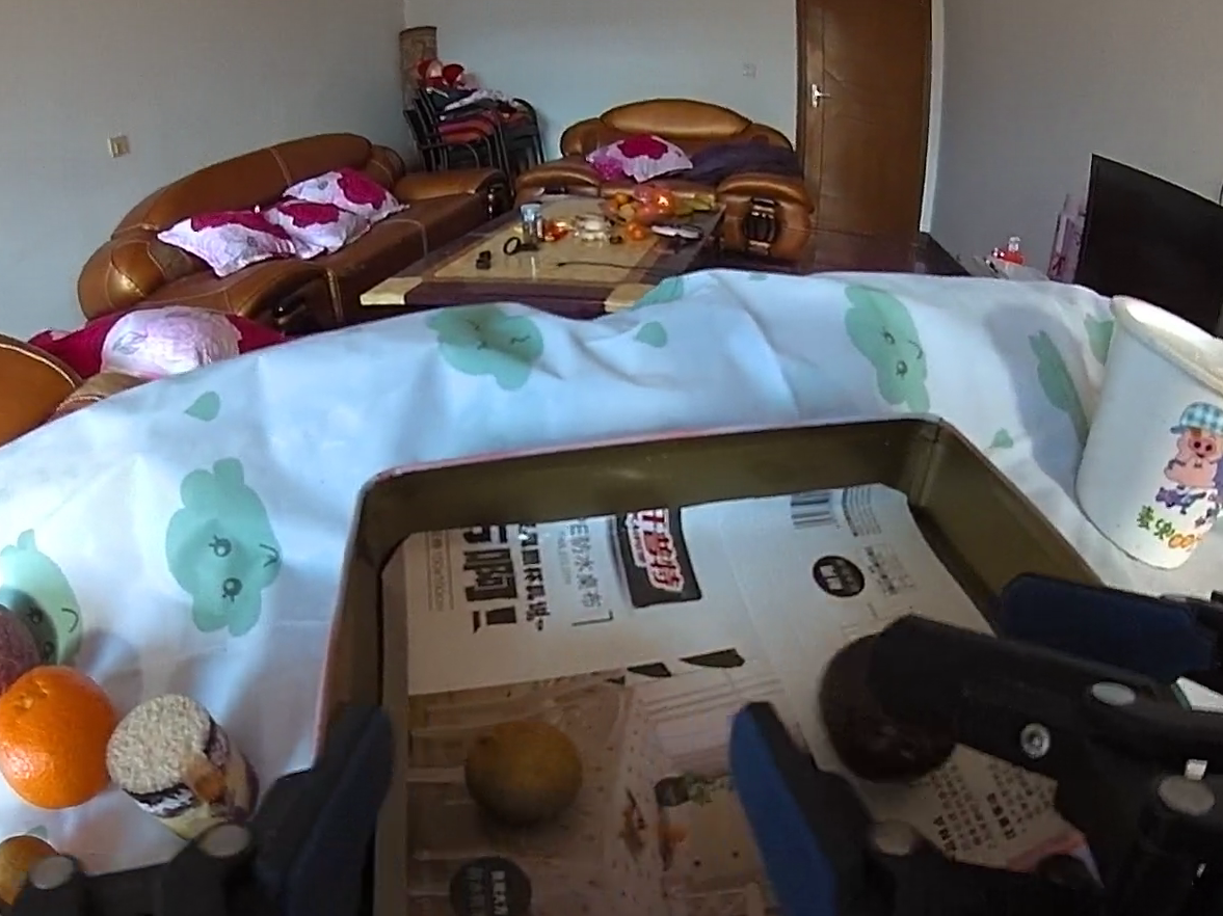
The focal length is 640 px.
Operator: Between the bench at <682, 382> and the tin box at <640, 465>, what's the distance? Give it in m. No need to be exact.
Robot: approx. 0.05 meters
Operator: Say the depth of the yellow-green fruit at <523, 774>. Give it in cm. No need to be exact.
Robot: approx. 14 centimeters
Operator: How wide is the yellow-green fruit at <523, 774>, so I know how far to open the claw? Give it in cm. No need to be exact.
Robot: approx. 3 centimeters
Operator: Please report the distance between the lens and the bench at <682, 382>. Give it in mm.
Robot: approx. 223 millimeters
